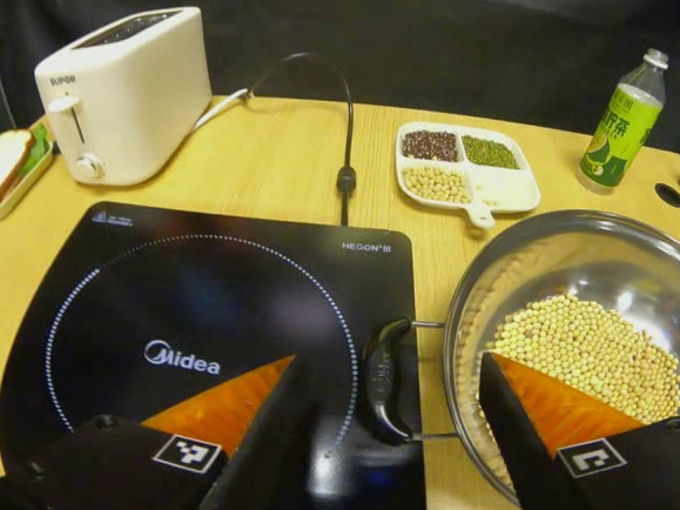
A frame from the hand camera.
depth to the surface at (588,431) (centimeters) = 8.0
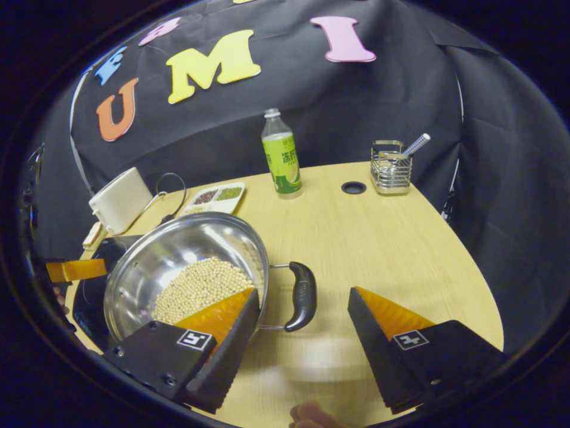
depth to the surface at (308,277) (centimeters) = 16.1
